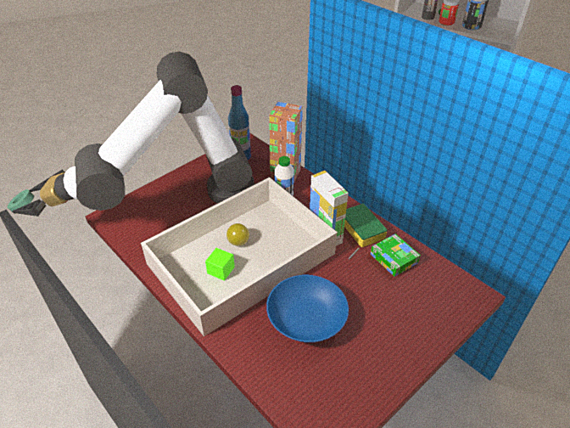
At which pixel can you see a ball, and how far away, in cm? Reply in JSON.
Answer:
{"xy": [237, 234], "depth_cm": 123.8}

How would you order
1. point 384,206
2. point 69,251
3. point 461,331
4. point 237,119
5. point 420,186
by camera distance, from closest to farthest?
point 461,331, point 237,119, point 420,186, point 384,206, point 69,251

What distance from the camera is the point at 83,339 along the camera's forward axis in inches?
41.63

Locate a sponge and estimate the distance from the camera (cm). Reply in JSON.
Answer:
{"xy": [364, 225], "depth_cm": 129.0}

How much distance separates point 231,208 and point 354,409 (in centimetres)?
57.8

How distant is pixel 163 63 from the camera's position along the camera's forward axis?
45.38 inches

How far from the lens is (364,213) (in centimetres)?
132.1

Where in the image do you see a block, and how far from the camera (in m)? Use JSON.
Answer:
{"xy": [220, 263], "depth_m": 1.172}

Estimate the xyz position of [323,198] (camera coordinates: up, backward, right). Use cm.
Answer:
(3.7, -120.7, 9.0)

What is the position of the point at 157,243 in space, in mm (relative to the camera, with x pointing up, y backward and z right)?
(-70, -1209, -305)

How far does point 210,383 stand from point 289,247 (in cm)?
75.9

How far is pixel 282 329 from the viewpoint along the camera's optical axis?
1085mm

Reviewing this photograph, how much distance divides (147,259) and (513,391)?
4.341 feet

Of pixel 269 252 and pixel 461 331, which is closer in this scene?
pixel 461 331

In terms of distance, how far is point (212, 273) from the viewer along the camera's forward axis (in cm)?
119.9

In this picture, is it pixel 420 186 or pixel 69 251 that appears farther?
pixel 69 251

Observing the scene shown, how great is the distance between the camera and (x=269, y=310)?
3.599ft

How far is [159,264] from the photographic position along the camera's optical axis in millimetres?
1137

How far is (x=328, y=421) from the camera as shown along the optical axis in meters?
0.96

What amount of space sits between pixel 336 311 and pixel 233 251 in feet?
0.99
